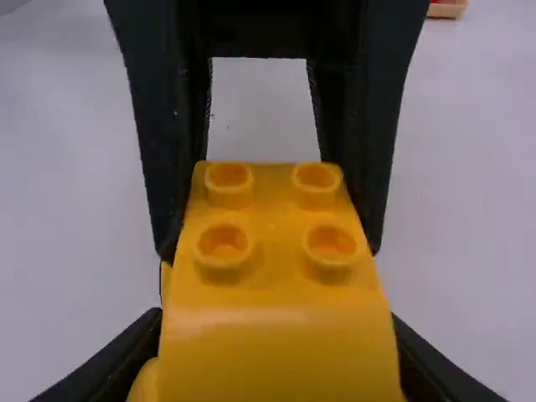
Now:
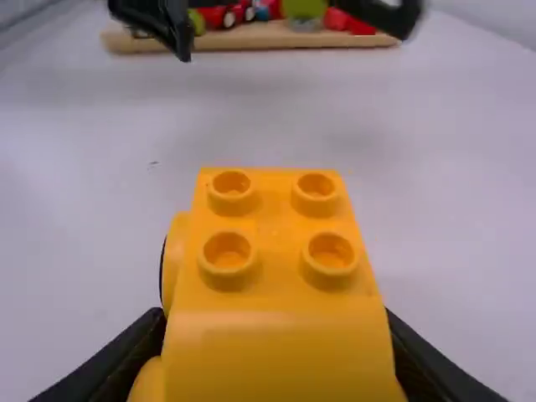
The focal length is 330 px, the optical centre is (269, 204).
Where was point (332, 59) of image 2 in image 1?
hidden
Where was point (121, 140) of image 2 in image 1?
hidden
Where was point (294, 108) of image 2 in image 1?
hidden
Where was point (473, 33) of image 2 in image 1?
out of view
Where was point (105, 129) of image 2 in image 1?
hidden
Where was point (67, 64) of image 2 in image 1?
hidden
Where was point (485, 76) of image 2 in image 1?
out of view
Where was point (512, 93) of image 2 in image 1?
out of view
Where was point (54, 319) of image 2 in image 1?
[120, 269]
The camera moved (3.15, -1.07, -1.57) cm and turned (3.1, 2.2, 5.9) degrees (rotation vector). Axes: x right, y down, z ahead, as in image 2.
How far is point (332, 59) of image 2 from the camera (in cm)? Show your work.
In image 1: hidden, so can't triangulate
Depth by eye: about 39.1 cm
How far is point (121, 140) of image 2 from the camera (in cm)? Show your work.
In image 1: hidden, so can't triangulate
Depth by eye: about 24.6 cm
